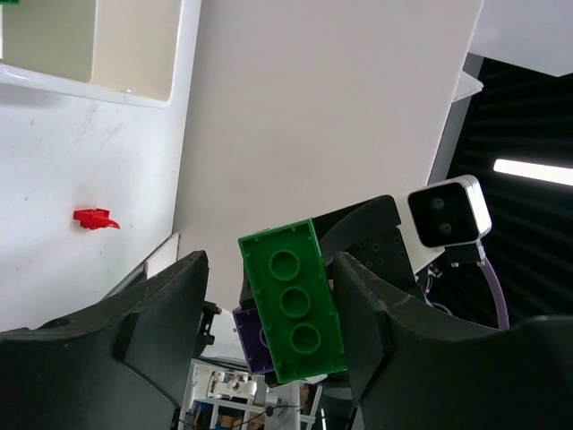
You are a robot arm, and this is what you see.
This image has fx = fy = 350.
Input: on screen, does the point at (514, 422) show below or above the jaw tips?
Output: below
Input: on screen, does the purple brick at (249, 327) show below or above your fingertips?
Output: below
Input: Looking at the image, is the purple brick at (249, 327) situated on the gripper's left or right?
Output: left
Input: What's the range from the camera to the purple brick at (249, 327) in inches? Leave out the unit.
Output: 6.2
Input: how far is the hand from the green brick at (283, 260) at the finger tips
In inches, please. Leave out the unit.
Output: 0.5
